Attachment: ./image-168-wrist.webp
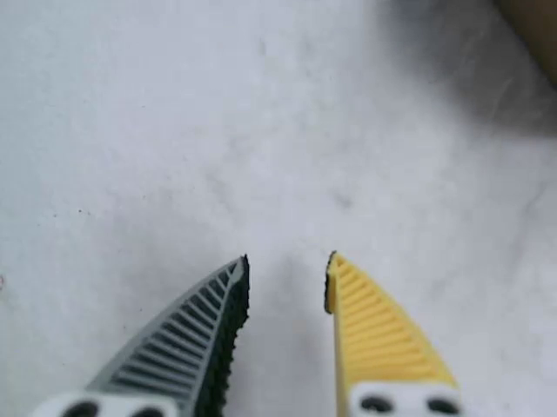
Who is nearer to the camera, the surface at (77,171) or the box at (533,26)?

That's the box at (533,26).

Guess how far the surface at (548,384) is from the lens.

Around 14.2 centimetres.

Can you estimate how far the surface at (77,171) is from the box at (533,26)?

I'd say 25.5 centimetres.

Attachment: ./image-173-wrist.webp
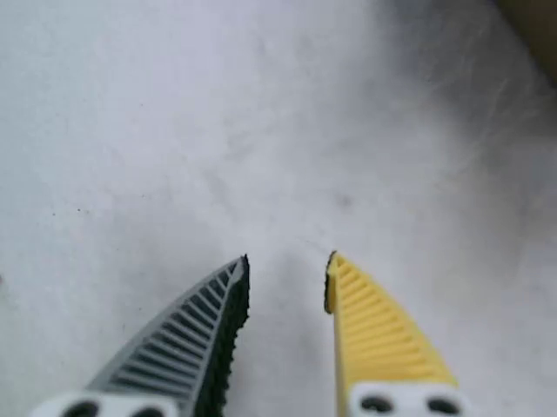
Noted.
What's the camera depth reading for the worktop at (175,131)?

It's roughly 23.0 centimetres from the lens.

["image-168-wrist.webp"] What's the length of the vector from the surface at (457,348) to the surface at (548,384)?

My estimate is 3.2 centimetres.

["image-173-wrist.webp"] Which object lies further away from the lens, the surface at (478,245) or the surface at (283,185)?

The surface at (283,185) is farther.

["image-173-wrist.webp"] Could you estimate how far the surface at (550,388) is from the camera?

14.2 centimetres, roughly.

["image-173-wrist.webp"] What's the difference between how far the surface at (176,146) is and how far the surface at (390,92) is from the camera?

I'd say 4.2 centimetres.

